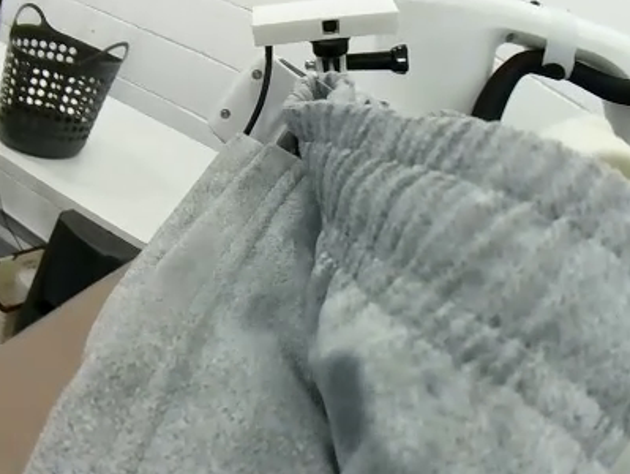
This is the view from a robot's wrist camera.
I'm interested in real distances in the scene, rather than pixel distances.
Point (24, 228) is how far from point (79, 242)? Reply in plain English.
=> The 3D distance between point (79, 242) and point (24, 228) comes to 0.95 m.
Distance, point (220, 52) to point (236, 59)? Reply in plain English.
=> The actual distance between point (220, 52) and point (236, 59) is close to 0.06 m.
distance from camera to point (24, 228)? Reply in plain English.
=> Measured from the camera, point (24, 228) is 2.03 m away.
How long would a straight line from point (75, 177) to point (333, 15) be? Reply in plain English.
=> A string stretched from point (75, 177) to point (333, 15) would measure 0.82 m.
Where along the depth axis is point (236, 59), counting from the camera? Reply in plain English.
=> From the lens, point (236, 59) is about 1.71 m away.
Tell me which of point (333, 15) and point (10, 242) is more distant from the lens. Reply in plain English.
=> Measured from the camera, the farther of point (333, 15) and point (10, 242) is point (10, 242).
